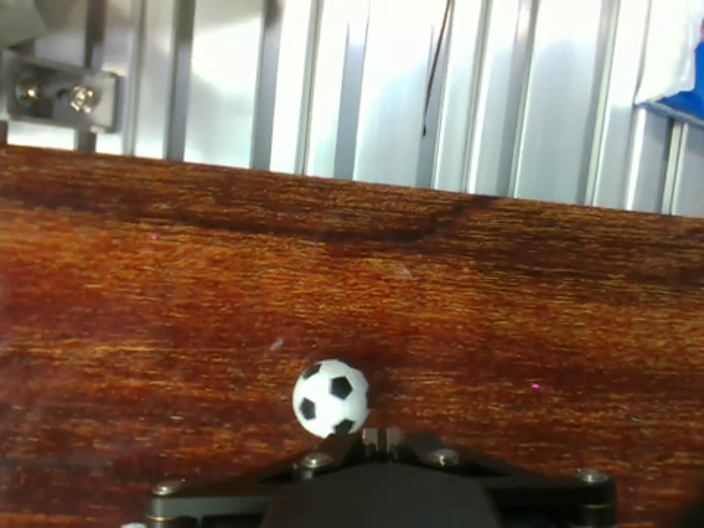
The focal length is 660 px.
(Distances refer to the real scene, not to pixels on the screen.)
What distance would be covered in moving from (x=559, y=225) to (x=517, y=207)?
2.3 centimetres

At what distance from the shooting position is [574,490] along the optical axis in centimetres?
11.5

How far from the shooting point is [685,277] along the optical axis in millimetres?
323

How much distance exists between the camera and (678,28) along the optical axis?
28.4 centimetres

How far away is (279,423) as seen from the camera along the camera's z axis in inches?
12.96

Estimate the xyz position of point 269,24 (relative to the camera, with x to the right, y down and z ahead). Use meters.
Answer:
(-0.039, -0.112, 0.314)

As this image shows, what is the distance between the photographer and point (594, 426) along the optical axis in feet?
1.085

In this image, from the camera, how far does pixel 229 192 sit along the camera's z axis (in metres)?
0.317

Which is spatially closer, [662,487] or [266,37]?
[266,37]

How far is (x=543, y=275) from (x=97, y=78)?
0.746 ft

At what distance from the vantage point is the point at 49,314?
1.057 ft

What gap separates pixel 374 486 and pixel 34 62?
25.3 cm

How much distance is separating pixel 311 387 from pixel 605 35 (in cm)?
21.8

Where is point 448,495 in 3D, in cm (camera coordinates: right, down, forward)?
(1.5, 3.6, 10.4)

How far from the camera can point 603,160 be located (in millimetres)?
320

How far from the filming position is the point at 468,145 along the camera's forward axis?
1.049ft

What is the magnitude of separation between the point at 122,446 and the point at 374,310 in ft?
0.453

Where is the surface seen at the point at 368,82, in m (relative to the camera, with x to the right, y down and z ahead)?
(0.008, -0.087, 0.317)

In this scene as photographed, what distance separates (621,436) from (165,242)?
9.66 inches
